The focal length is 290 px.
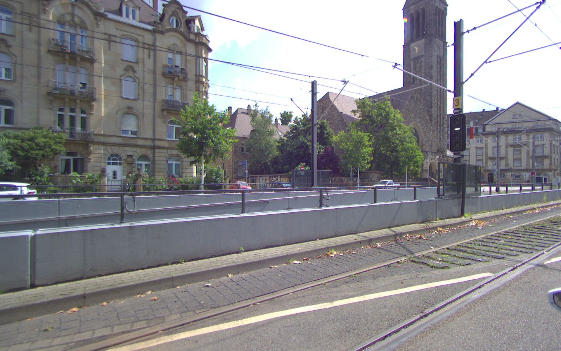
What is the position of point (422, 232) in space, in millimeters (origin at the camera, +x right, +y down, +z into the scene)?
(3793, 1437, 7826)

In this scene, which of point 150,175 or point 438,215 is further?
point 150,175

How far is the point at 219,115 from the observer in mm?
21858

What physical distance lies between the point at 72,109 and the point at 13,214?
20.2 m

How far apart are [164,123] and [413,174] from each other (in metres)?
46.6

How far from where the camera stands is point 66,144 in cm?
2512

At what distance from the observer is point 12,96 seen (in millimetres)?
23191

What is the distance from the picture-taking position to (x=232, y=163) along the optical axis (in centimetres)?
5423

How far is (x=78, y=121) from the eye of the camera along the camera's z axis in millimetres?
25820

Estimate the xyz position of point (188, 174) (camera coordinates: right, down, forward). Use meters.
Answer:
(-10.31, -0.33, 31.45)

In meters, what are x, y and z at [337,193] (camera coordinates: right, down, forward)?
(3.51, 0.99, 18.25)

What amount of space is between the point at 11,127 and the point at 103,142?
20.8 feet

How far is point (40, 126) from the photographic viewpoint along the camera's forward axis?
78.0ft

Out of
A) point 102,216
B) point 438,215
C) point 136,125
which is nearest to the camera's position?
point 438,215

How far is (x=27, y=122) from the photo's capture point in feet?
77.8

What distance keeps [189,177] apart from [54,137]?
1074cm

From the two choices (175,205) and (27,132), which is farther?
(27,132)

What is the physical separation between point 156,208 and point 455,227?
10.9 metres

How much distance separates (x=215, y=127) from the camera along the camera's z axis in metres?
22.9

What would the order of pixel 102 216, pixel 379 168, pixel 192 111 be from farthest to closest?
1. pixel 379 168
2. pixel 192 111
3. pixel 102 216

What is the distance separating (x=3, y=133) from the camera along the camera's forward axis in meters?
19.1

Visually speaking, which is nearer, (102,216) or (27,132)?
(102,216)

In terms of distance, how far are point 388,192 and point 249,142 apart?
33.6m
